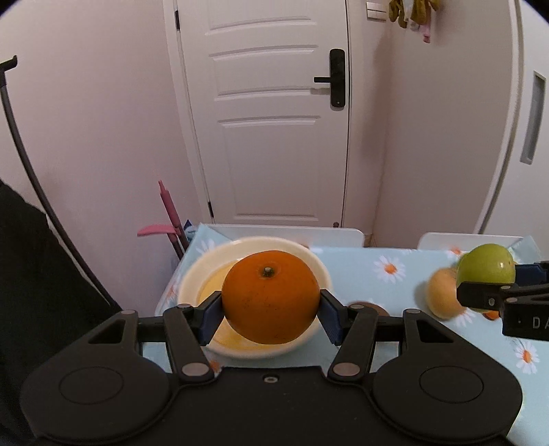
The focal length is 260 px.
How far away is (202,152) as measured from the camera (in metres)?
1.24

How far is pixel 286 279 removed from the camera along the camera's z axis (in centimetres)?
12.6

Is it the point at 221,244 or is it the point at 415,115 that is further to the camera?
the point at 415,115

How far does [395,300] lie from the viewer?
322 mm

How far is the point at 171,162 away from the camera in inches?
43.42

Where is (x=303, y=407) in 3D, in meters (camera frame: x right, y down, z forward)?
(0.007, 0.038, 0.049)

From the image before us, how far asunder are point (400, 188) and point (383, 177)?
26.9cm

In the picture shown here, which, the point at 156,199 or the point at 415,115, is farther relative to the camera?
the point at 156,199

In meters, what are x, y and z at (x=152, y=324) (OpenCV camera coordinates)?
(-0.048, 0.035, 0.091)

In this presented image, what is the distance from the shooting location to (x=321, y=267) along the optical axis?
1.109ft

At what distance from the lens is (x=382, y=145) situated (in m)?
1.09

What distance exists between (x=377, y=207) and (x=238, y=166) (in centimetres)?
77.6

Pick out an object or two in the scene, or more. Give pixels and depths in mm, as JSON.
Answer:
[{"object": "cream plate", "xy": [206, 264], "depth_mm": 369}, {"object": "green fruit", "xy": [487, 266], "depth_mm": 128}]

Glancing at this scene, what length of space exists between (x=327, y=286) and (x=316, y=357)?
0.09 meters

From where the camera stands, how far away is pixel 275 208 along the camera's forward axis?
1.41 meters

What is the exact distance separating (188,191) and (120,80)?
2.374ft

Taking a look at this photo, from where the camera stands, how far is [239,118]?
1.11 meters

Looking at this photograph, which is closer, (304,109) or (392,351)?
(392,351)
